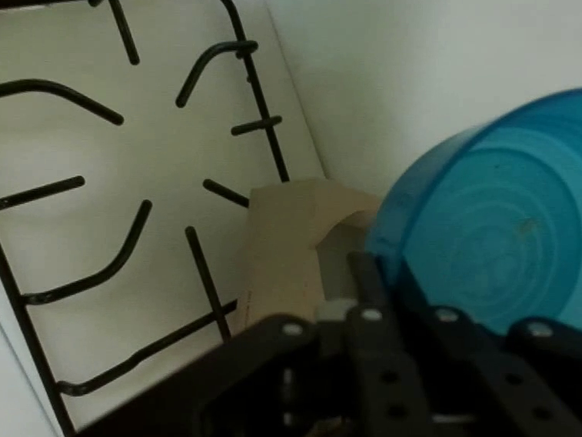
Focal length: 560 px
| nearer the camera, point column 490, row 277 or point column 284, row 257 | Point column 490, row 277 |
| nearer the camera, point column 261, row 197 or point column 41, row 191 | Point column 41, row 191 |
| nearer the camera, point column 364, row 378 or point column 165, row 323 | Point column 364, row 378 |
| point column 261, row 197–point column 284, row 257 distance | 2.2 inches |
| spatial distance point column 490, row 277 to point column 41, row 191 | 9.6 inches |
| point column 51, row 215 distance from viewpoint | 13.1 inches |
| point column 51, row 215 to point column 165, row 323 straight line | 4.0 inches |
